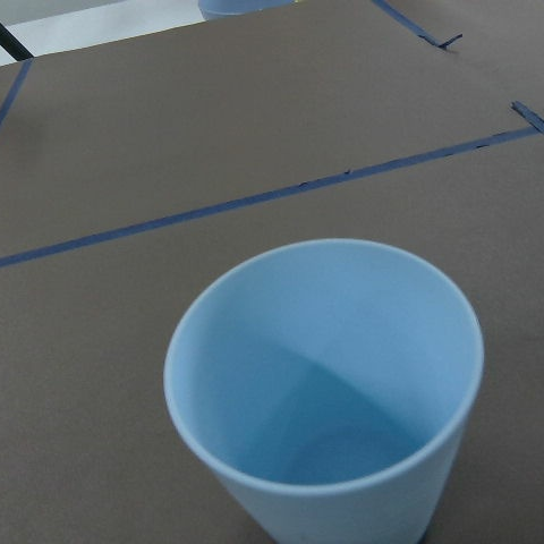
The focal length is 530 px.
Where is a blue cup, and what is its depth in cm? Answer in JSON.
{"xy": [325, 363], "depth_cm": 17.6}
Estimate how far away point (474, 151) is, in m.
0.338
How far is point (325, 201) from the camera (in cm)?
31.8
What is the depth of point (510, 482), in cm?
18.1
